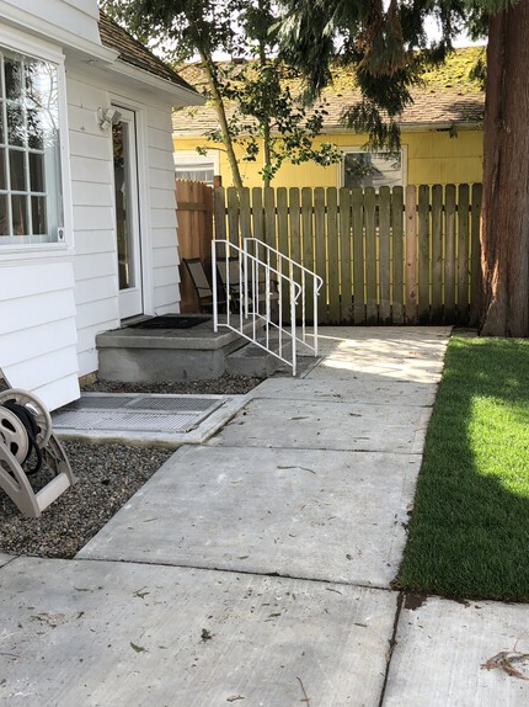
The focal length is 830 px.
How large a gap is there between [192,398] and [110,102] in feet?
9.86

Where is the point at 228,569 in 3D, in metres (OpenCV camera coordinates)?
(-0.15, 0.93, 3.61)

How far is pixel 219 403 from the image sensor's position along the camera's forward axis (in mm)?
6353

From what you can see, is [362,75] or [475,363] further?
[362,75]

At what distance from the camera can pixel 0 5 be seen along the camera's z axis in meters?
5.04

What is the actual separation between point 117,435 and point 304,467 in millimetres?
1356

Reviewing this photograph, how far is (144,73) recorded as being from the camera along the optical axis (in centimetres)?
774

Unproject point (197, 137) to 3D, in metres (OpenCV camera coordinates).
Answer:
(-1.13, -3.65, 13.99)

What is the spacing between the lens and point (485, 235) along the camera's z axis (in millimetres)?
9098

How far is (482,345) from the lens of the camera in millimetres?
8347

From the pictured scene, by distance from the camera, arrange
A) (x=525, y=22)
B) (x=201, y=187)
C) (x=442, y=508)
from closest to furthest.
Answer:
(x=442, y=508), (x=525, y=22), (x=201, y=187)

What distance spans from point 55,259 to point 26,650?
3.48 metres

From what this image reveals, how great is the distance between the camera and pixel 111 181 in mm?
7608

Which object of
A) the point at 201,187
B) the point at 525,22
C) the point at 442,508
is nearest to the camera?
the point at 442,508

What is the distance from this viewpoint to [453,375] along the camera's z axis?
23.2 ft

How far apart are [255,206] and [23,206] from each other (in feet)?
17.9

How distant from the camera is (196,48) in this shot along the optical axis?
11.9 meters

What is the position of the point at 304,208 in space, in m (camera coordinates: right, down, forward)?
(0.52, -1.87, 10.64)

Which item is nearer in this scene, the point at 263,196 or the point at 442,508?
the point at 442,508

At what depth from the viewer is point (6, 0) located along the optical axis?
5.15m

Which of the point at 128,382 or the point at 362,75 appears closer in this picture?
the point at 128,382

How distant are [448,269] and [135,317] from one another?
4.13 m

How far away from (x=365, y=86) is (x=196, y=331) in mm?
3983
